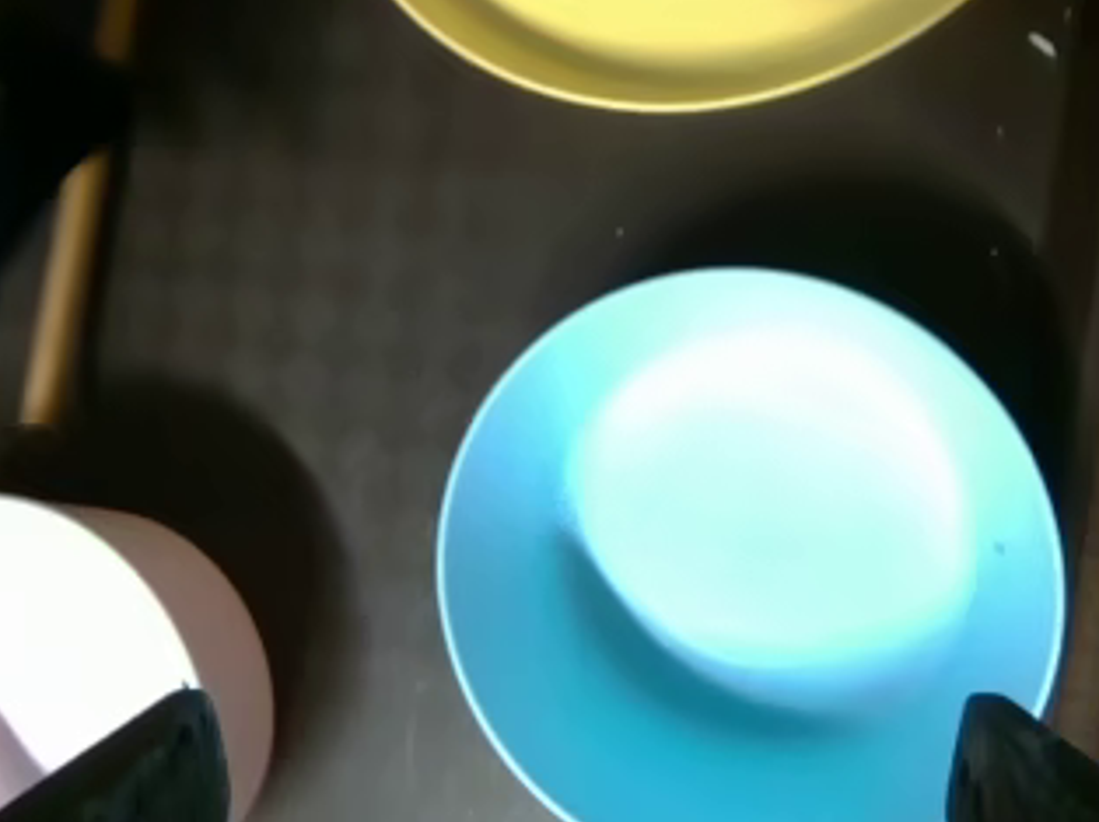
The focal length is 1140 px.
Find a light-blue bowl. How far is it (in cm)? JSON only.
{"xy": [750, 795], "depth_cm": 24.4}
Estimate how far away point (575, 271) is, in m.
0.27
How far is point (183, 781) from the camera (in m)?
0.09
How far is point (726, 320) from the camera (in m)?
0.25
